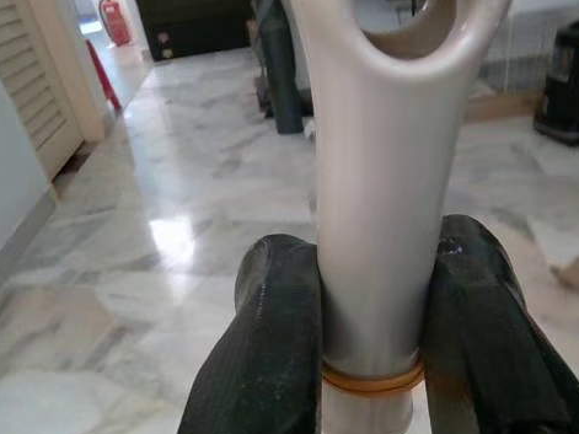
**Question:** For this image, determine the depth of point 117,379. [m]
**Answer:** ~1.144 m

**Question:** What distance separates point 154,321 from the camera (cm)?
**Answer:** ~129.2 cm

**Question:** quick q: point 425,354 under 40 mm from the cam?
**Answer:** no

